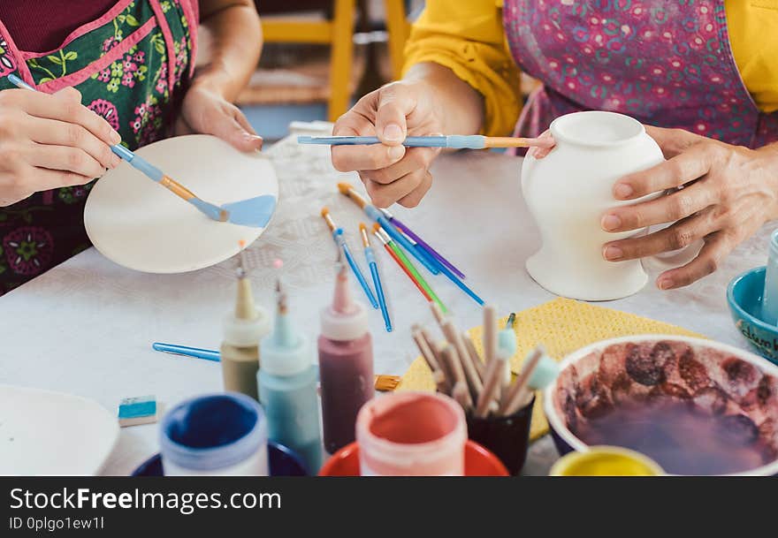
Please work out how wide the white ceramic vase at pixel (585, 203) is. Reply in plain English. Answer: It measures about 9.4 centimeters.
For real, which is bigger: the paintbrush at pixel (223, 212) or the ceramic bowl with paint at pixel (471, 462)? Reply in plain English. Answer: Looks like the paintbrush.
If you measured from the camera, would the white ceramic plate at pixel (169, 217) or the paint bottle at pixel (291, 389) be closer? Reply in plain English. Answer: The paint bottle is closer.
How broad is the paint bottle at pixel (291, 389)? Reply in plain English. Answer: I'd say 3.3 centimeters.
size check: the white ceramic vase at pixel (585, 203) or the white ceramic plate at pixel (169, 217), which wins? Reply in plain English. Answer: The white ceramic plate is bigger.
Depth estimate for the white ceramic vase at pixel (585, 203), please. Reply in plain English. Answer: Approximately 87.5 centimeters.
